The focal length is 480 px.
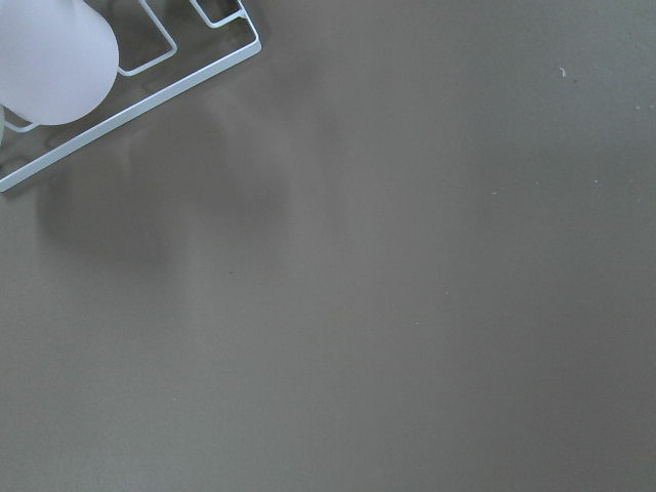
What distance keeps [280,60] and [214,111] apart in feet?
0.20

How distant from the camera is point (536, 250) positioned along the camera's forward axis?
345mm

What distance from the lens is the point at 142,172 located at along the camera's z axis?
1.167ft

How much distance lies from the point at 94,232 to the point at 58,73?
138mm

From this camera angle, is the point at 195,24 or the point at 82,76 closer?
the point at 82,76

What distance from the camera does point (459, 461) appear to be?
336 millimetres

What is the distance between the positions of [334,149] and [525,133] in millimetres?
141

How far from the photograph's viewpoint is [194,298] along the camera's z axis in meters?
0.35

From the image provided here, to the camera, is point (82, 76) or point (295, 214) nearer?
point (82, 76)

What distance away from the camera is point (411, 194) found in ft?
1.15

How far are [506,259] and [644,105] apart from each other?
0.508 ft

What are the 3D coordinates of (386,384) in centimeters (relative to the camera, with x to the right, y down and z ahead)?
(4.2, 9.7, 34.1)

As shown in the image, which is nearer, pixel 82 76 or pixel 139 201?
pixel 82 76

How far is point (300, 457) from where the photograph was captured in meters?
0.34

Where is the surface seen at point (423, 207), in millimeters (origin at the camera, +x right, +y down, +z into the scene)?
(70, -30, 349)

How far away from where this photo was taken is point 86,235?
1.159 ft

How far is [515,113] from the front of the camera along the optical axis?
0.35 meters

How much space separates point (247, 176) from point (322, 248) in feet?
0.25

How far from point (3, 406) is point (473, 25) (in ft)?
1.47

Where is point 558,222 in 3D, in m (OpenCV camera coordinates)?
(0.167, -0.019, 0.346)

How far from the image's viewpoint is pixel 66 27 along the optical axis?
0.24m
